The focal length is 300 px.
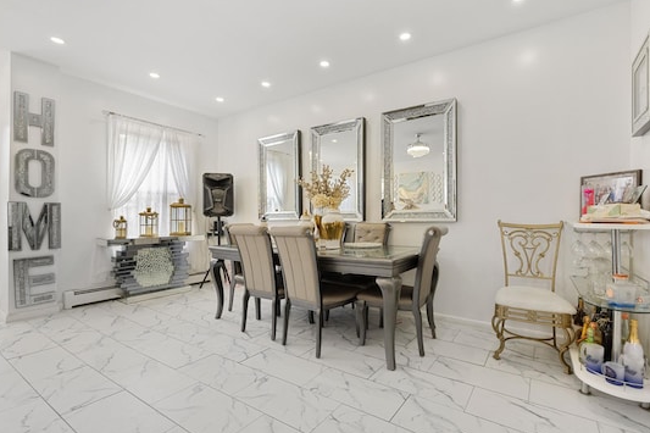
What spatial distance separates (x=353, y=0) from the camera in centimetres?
235

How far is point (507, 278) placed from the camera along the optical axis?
2.63 metres

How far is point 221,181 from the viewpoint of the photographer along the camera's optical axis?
486 cm

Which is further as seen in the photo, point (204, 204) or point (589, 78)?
point (204, 204)

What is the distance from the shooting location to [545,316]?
2.13 metres

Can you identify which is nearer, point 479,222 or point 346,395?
point 346,395

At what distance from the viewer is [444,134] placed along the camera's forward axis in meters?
3.02

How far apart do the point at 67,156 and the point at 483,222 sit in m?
4.86

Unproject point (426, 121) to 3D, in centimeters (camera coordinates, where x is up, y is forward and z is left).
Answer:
(103, 315, -110)

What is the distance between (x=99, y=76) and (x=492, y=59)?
15.0ft

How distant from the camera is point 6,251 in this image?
3399 millimetres

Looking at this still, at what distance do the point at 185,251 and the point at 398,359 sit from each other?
12.2 feet

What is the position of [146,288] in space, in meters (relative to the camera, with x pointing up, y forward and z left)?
(-0.95, 4.23, 2.36)

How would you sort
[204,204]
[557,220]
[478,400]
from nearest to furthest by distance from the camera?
[478,400] → [557,220] → [204,204]

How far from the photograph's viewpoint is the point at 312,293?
2.34m

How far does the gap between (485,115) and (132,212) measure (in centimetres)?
470

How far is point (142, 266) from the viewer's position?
13.9ft

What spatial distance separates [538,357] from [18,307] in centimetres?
496

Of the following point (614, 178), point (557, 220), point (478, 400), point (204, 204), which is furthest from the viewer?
point (204, 204)

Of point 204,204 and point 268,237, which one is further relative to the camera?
point 204,204

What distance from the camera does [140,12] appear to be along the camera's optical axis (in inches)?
103

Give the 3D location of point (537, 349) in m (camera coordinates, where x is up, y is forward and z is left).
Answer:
(-1.06, 2.33, -1.71)

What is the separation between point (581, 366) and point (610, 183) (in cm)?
134
